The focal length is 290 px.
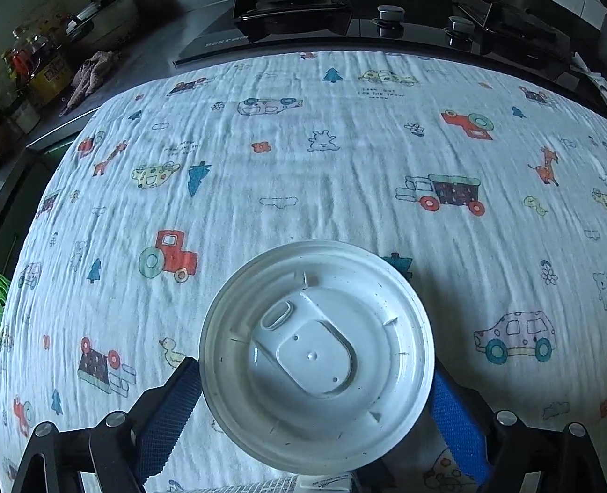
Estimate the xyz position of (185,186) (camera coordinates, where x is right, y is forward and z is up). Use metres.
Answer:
(-0.081, 0.184, 0.043)

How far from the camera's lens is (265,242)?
153 millimetres

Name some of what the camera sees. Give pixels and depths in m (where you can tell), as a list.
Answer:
- cartoon-print tablecloth (309, 173): 0.172 m
- gas stove (295, 0)
- white round lid (317, 356): 0.107 m

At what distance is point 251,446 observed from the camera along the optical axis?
88mm

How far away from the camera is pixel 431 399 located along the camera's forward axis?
0.091 meters

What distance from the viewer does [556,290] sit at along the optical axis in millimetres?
116

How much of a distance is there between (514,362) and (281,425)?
0.114 metres

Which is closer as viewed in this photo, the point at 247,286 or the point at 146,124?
the point at 247,286

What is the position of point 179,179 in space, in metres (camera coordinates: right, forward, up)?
(-0.088, 0.189, 0.050)

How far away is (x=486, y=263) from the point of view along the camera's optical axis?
13.0 centimetres

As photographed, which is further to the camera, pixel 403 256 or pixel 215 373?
pixel 403 256

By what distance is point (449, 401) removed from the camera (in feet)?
0.258

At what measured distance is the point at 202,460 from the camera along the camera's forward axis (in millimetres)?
104

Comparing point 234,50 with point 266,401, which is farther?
point 234,50

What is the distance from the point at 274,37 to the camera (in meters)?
0.319

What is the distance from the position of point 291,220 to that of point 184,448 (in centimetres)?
13.4

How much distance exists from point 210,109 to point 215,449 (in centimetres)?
25.3

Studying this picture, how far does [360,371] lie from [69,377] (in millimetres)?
188
